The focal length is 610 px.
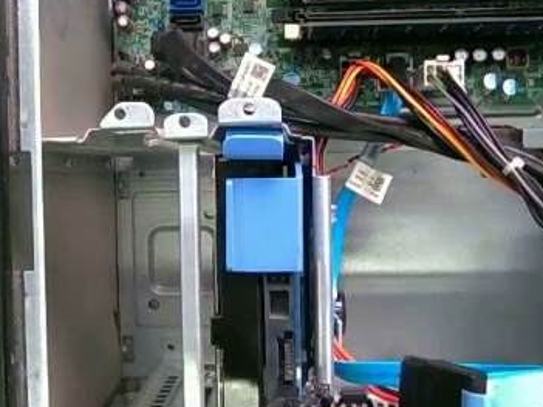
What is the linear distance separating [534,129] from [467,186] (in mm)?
43

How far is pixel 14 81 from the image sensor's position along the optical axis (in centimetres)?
15.7

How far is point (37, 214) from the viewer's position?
16.2cm

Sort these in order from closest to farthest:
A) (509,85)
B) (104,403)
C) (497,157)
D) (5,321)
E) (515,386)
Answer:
(515,386), (5,321), (497,157), (104,403), (509,85)

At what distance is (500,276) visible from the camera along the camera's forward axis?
32.6 cm

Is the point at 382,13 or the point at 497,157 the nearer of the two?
the point at 497,157

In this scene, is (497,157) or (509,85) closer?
(497,157)

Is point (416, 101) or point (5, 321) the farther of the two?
point (416, 101)

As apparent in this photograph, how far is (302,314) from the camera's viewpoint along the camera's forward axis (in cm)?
18.0

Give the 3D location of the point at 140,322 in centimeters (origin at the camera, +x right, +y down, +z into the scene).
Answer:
(-7.0, 6.3, 32.5)

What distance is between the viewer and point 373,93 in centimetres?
30.2

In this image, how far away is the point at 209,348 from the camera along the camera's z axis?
17.7 centimetres

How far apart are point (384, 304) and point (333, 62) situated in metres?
0.129

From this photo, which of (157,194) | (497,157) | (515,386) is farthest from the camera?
(157,194)

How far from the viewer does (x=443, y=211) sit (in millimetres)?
325

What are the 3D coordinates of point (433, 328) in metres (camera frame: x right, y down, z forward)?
(0.086, 0.066, 0.327)

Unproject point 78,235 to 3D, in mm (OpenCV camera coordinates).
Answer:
(-82, 14, 259)

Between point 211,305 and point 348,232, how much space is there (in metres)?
0.162

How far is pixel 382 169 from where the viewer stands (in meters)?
0.324

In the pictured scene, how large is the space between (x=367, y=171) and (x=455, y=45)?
84 mm

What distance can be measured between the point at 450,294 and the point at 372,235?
5.2 cm

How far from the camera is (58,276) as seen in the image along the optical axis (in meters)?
0.233

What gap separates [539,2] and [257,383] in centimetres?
23.5
